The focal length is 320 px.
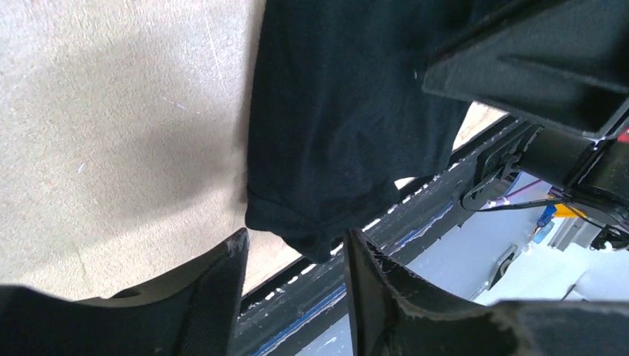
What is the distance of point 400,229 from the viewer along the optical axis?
32.1cm

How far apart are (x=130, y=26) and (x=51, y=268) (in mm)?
105

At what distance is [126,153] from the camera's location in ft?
0.42

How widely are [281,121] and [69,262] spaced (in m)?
0.11

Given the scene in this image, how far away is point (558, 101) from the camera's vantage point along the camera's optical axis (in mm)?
148

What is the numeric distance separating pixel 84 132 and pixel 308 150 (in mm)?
97

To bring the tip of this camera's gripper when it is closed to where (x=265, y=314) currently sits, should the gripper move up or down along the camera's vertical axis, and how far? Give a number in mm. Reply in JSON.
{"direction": "down", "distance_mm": 79}

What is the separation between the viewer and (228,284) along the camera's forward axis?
0.325 feet

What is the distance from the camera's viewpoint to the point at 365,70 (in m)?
0.17

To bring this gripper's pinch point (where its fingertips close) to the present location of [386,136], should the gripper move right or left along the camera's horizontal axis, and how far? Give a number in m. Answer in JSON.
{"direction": "right", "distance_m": 0.052}

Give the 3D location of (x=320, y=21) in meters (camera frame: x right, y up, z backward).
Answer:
(0.000, 0.069, -0.138)

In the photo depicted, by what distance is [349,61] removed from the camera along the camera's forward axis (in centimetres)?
16.1

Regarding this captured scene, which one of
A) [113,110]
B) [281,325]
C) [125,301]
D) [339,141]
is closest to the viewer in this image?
[125,301]

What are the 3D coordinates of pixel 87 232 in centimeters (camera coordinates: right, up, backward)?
(-9.8, -2.2, -13.4)

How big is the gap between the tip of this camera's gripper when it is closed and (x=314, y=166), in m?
0.05

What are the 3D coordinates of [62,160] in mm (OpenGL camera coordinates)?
(-94, 8, -115)

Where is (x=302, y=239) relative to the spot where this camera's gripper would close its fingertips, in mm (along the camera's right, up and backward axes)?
(-3, -10, -47)

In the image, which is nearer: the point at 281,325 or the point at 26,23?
the point at 26,23

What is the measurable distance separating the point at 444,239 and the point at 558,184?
142mm

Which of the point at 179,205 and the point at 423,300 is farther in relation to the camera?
the point at 179,205

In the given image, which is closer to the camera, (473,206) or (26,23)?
(26,23)

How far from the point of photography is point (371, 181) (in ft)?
0.71

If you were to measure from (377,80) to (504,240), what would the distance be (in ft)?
2.02

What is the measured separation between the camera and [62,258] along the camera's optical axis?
134 millimetres

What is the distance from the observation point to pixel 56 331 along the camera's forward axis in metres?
0.04

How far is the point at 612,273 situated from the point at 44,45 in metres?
3.30

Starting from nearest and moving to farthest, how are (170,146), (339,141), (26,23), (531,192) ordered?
1. (26,23)
2. (170,146)
3. (339,141)
4. (531,192)
